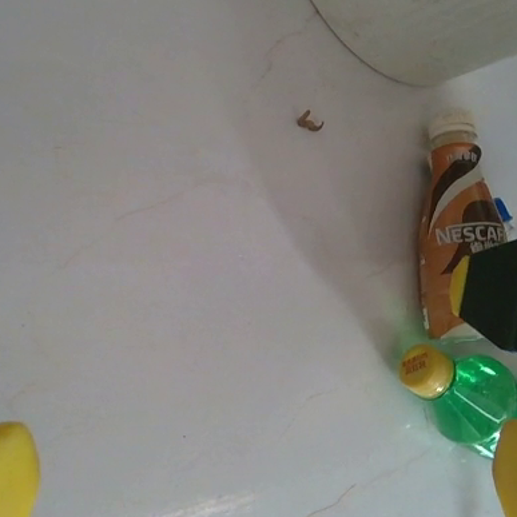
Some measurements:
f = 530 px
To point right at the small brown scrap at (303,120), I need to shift 27 millimeters right and 3 millimeters up.
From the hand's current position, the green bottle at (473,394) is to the right.
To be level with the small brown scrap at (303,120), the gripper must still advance 266 millimeters.
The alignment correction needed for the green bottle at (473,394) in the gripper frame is 131 millimeters right and 146 millimeters down.
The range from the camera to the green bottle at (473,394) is 322 millimeters.
